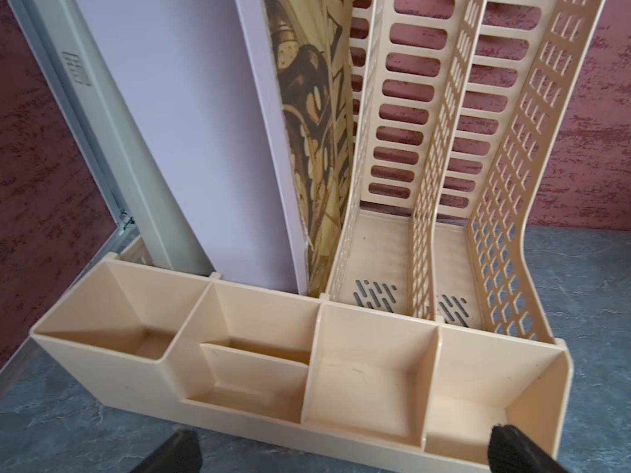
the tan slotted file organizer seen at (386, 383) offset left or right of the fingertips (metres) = 0.032 right
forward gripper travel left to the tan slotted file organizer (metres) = 0.113
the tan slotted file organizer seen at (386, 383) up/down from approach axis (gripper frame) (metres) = 0.094 down
